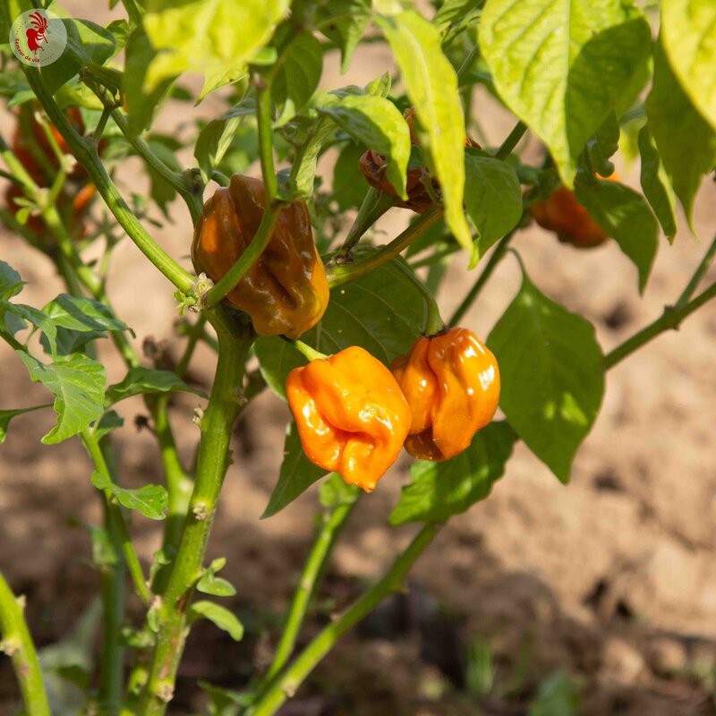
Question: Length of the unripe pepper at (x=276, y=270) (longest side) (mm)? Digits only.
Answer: 54

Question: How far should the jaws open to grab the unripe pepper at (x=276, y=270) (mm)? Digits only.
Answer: 35

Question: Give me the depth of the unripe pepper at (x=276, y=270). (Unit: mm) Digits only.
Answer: 476

